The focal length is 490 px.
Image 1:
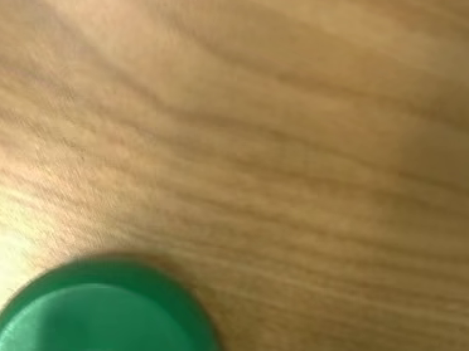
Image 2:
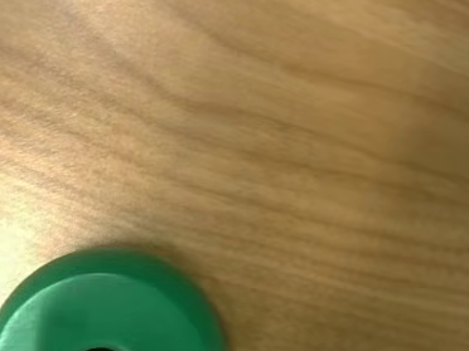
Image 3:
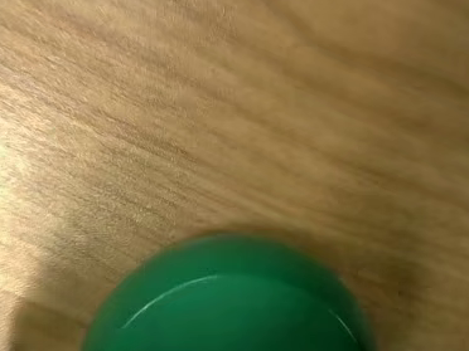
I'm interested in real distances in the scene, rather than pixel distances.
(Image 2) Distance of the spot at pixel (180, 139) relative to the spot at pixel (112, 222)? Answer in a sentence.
Measured in 3D, the distance from the spot at pixel (112, 222) to the spot at pixel (180, 139) is 29 mm.
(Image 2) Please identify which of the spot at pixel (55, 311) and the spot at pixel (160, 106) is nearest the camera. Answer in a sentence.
Comparing how far the spot at pixel (55, 311) and the spot at pixel (160, 106) are from the camera, the nearer is the spot at pixel (55, 311).
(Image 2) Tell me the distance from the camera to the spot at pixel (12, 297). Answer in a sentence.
The range from the camera to the spot at pixel (12, 297) is 114 mm.
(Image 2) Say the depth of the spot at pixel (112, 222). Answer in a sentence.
Along the camera's viewing axis, the spot at pixel (112, 222) is 130 mm out.
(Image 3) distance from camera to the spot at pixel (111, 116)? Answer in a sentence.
Relative to the camera, the spot at pixel (111, 116) sits at a depth of 99 mm.
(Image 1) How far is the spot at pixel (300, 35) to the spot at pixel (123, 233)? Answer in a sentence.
Taking depth into account, the spot at pixel (300, 35) and the spot at pixel (123, 233) are 71 mm apart.
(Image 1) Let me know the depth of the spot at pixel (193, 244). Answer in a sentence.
The spot at pixel (193, 244) has a depth from the camera of 131 mm.
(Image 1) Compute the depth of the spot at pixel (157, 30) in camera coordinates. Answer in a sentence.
From where the picture was taken, the spot at pixel (157, 30) is about 132 mm away.
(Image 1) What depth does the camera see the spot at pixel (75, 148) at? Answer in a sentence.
The camera is separated from the spot at pixel (75, 148) by 130 mm.
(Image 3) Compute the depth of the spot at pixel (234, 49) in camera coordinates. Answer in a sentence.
The image puts the spot at pixel (234, 49) at a depth of 100 mm.
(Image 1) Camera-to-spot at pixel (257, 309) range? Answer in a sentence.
The range from the camera to the spot at pixel (257, 309) is 131 mm.
